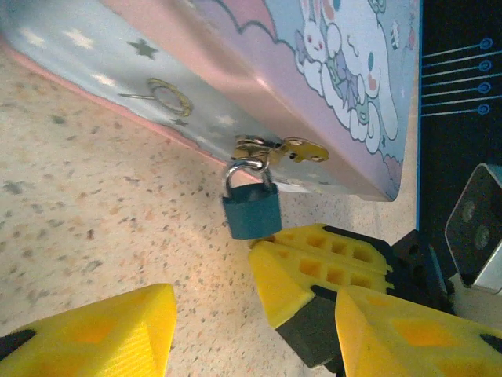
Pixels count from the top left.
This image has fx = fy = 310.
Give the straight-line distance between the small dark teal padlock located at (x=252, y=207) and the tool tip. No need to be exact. Approximately 5 centimetres
